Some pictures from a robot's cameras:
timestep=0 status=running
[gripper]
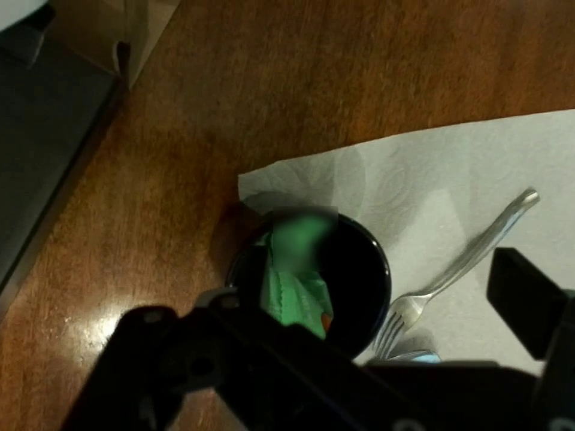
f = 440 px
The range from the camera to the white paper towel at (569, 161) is 34.6 cm.
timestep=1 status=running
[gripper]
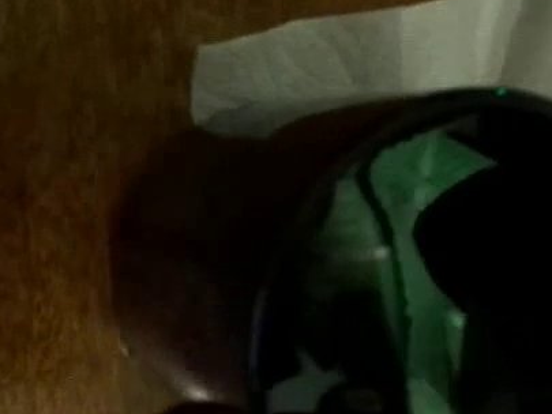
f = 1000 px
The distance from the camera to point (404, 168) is 17.7 cm.
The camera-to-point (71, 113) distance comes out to 22.7 cm.
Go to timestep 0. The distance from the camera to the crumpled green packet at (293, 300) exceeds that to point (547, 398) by 13.3 cm.
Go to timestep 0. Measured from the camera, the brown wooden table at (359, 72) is 29.3 cm away.
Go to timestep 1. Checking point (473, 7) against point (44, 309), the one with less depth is point (44, 309).
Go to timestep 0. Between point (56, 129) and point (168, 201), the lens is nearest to point (56, 129).
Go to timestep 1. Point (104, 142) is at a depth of 23.0 cm.
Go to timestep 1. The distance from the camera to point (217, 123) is 22.5 cm.
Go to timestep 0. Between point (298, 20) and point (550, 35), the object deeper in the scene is point (550, 35).
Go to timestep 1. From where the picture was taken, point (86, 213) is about 23.0 cm away.
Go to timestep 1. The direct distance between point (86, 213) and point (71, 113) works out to 2.3 cm.
